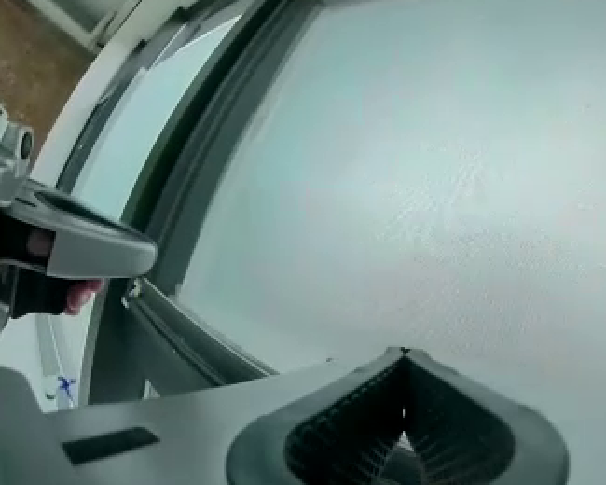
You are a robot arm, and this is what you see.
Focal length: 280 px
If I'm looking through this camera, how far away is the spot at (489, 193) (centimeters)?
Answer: Around 25.4 centimeters.
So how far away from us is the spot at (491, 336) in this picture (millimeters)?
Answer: It's about 222 millimeters away.
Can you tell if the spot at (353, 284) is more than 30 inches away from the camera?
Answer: no
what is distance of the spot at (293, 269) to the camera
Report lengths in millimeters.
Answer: Close to 394 millimeters.
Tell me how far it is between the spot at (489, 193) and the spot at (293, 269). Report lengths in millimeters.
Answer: 269 millimeters
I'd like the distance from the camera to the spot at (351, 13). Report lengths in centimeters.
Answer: About 52.1 centimeters from the camera.
